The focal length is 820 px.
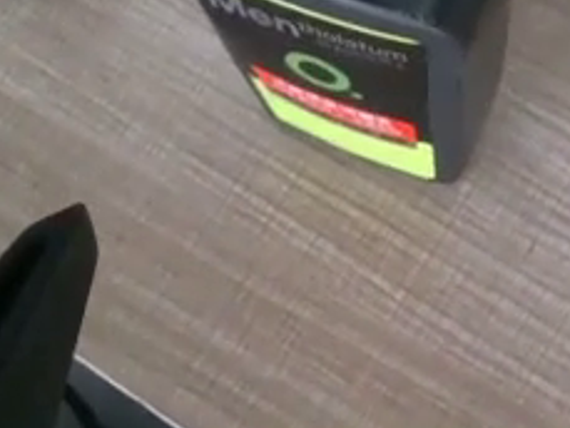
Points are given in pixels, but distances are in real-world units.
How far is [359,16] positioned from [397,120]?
4.8cm

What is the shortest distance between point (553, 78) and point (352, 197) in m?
0.071

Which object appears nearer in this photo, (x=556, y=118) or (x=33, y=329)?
(x=33, y=329)

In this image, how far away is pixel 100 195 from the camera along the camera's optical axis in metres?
0.259

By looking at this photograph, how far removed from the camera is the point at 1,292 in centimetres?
10.1

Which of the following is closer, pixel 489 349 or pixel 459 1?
pixel 459 1

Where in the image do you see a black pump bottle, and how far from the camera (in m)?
[349,1], 0.148 m

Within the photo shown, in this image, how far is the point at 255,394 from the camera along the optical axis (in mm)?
235

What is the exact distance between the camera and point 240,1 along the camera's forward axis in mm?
168

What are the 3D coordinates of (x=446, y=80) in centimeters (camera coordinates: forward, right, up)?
(16.4, 3.3, 2.7)

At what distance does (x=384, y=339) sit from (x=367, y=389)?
15mm

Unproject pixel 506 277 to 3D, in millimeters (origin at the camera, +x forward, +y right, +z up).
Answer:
(231, 65, -19)

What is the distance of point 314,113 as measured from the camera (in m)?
0.219

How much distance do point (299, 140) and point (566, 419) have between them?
11.4cm

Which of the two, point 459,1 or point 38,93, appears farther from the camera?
point 38,93

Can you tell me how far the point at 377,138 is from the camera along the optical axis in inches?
8.47

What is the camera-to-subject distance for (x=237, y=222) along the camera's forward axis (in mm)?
249

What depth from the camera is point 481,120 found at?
22.7 cm
